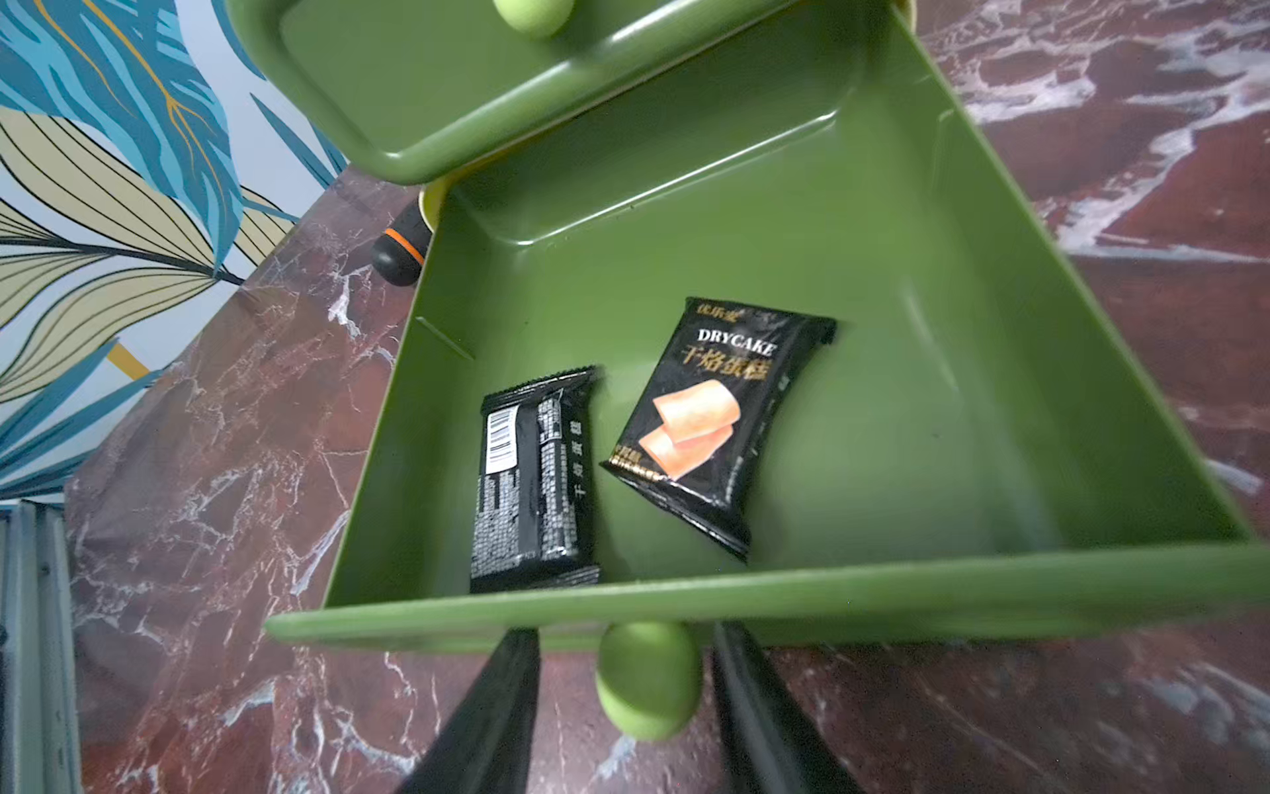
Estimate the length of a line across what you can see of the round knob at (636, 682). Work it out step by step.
True size: about 2.2 cm
Opposite edges: (596, 682), (702, 682)
Size in the image = 702 - 596 = 106 px
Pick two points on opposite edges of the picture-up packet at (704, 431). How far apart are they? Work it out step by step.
True size: about 7.1 cm
Opposite edges: (672, 513), (755, 306)
Size in the image = sqrt((755 - 672)^2 + (513 - 306)^2) = 223 px
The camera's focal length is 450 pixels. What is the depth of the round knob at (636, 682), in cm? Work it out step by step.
Distance from the camera = focal length * true size / size in the image = 450 * 2.2 / 106 = 9.3 cm
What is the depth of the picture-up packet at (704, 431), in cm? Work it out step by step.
Distance from the camera = focal length * true size / size in the image = 450 * 7.1 / 223 = 14.3 cm
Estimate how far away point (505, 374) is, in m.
0.208
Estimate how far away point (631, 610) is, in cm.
7.7
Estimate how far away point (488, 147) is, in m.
0.169
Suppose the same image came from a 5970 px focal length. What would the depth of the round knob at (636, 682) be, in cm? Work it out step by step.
Distance from the camera = focal length * true size / size in the image = 5970 * 2.2 / 106 = 123.9 cm
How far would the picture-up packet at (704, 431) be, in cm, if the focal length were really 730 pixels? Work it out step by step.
Distance from the camera = focal length * true size / size in the image = 730 * 7.1 / 223 = 23.2 cm
